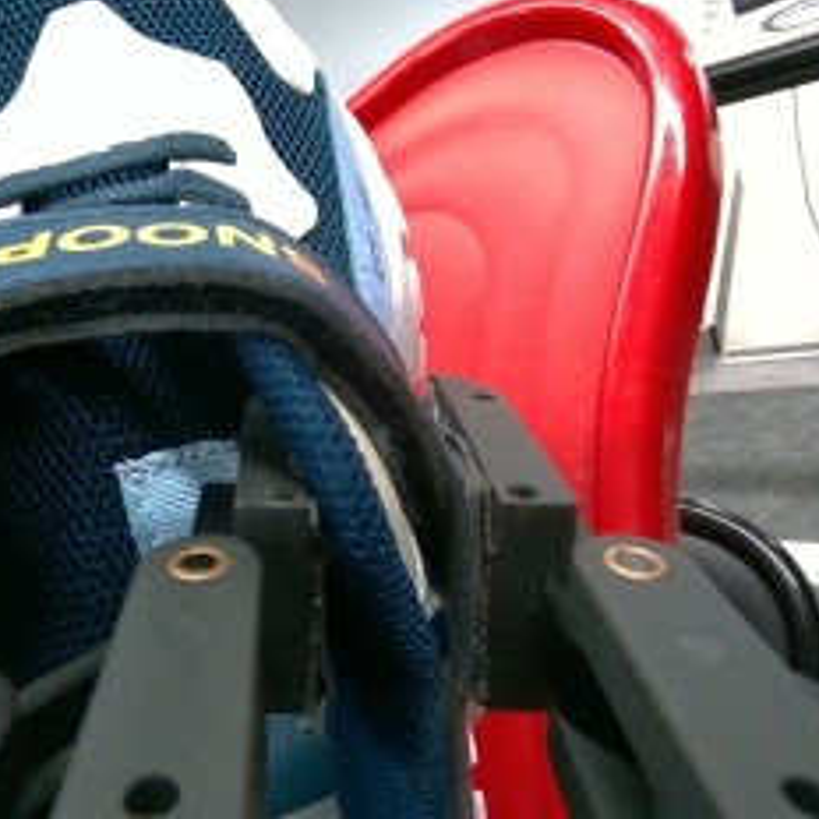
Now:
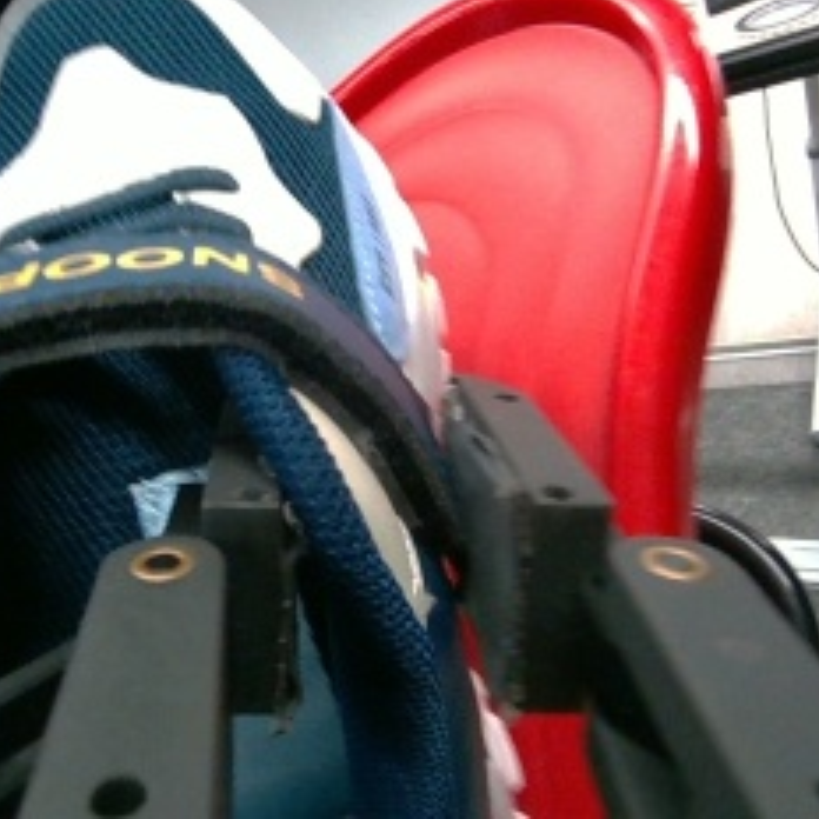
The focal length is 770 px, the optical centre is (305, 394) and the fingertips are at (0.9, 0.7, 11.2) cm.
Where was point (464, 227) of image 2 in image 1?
[467, 236]
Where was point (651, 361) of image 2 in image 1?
[637, 363]
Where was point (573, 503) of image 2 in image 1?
[537, 501]
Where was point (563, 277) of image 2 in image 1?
[558, 283]
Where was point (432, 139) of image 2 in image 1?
[438, 152]
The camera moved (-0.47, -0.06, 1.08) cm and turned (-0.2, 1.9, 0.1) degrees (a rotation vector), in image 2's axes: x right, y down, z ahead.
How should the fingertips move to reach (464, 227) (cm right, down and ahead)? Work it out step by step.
Match in image 1: (467, 236)
Lens distortion: small
With the camera's turn undone = (467, 236) rotated by (0.2, -1.9, -0.1) degrees = (440, 234)
Disparity in x = 440 − 464 = -24 px
Pixels from centre = 440 − 305 = 135 px
Depth = (focal length × move right − pixels from centre × move ahead) / disparity = (770 × (-0.47) − 135 × 1.08) / (-24) = (-361.9 − 145.8) / (-24) = -507.7 / (-24) = 21.2 cm
Right of the camera = (x − centre x) × depth / focal length = (464 − 305) × 21.2 / 770 = 4.4 cm
Down from the camera = (y − centre y) × depth / focal length = (227 − 394) × 21.2 / 770 = -4.6 cm
Offset = (right, down, depth) − fingertips = (4.4, -4.6, 21.2) − (0.9, 0.7, 11.2) = (3.5, -5.3, 10.0) cm
Would closing now pinch that exact spot? no
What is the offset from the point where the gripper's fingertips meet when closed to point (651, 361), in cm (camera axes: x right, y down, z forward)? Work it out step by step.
Match in image 1: (637, 363)
Lens distortion: small
With the camera's turn undone = (637, 363) rotated by (0.2, -1.9, -0.1) degrees = (607, 360)
Disparity in x = 607 − 651 = -44 px
Pixels from centre = 607 − 305 = 302 px
Depth = (focal length × move right − pixels from centre × move ahead) / disparity = (770 × (-0.47) − 302 × 1.08) / (-44) = (-361.9 − 326.16) / (-44) = -688.06 / (-44) = 15.6 cm
Right of the camera = (x − centre x) × depth / focal length = (651 − 305) × 15.6 / 770 = 7.0 cm
Down from the camera = (y − centre y) × depth / focal length = (361 − 394) × 15.6 / 770 = -0.7 cm
Offset = (right, down, depth) − fingertips = (7.0, -0.7, 15.6) − (0.9, 0.7, 11.2) = (6.1, -1.4, 4.4) cm
Would closing now pinch that exact spot? no
